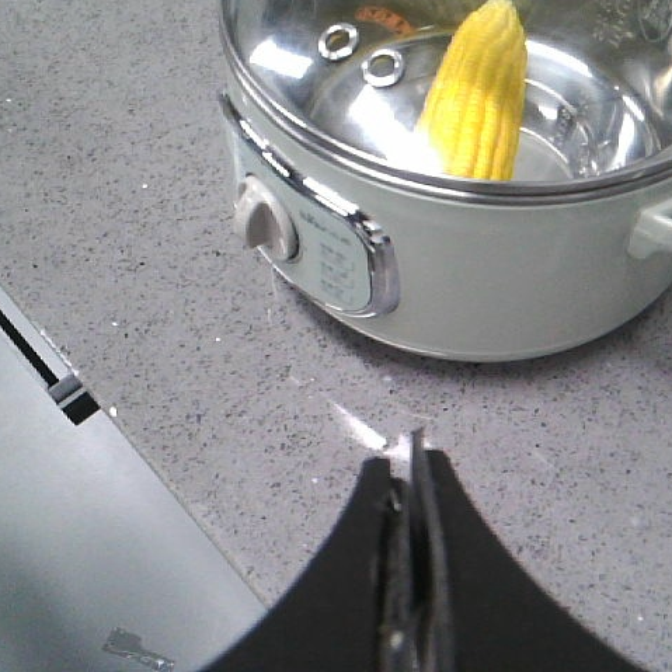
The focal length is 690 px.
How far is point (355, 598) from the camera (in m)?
0.073
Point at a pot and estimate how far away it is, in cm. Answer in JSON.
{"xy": [511, 251], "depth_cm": 25.7}
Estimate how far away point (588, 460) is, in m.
0.328
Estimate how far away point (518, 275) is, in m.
0.269
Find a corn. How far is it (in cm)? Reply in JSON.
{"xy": [479, 90], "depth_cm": 32.9}
